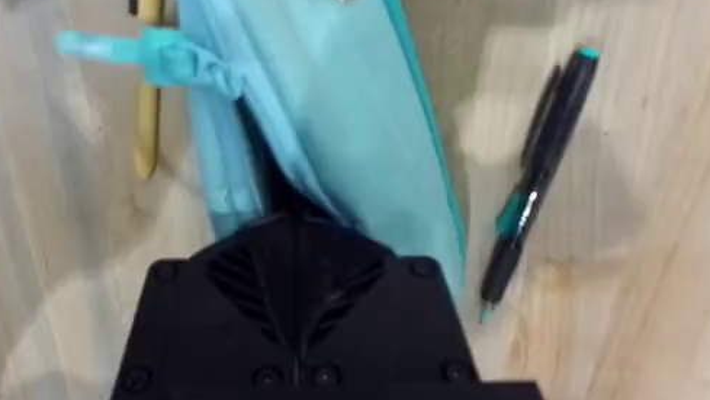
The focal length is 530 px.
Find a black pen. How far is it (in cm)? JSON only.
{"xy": [564, 98], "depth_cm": 22.8}
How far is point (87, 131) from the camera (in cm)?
28.0
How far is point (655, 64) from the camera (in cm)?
22.3
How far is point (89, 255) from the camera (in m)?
0.315
